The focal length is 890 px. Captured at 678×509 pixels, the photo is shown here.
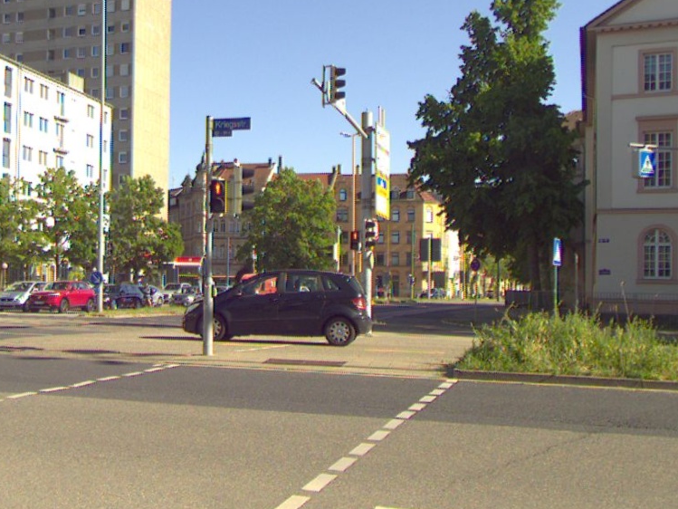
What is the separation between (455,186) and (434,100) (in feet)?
19.8

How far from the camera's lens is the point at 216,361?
1328cm

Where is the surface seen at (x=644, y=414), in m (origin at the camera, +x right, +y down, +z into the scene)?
(3.02, 1.57, 10.05)

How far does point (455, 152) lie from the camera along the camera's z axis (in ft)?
141

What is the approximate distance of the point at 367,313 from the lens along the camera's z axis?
1948cm

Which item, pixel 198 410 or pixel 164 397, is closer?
pixel 198 410

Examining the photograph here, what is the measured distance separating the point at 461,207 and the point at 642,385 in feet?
103

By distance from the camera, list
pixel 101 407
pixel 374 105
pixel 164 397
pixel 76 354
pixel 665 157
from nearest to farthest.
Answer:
1. pixel 101 407
2. pixel 164 397
3. pixel 76 354
4. pixel 374 105
5. pixel 665 157

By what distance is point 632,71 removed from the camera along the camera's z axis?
43.1 metres

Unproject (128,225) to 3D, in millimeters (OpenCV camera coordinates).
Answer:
(-18586, -2401, 77100)

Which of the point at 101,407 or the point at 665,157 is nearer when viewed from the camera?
the point at 101,407

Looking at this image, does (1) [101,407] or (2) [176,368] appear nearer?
(1) [101,407]

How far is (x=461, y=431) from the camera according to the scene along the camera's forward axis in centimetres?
839

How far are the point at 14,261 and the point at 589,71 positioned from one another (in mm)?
43643

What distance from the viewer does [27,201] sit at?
58637mm

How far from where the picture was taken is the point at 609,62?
142 feet

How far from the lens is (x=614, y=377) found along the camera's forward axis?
1295 cm

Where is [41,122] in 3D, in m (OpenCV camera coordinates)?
(-25.64, -11.06, 74.04)

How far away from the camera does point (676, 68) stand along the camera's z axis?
42673mm

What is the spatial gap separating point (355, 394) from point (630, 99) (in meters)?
35.7

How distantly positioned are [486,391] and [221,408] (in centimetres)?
365

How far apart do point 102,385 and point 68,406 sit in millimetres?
1590

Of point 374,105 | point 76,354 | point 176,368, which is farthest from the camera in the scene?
point 374,105
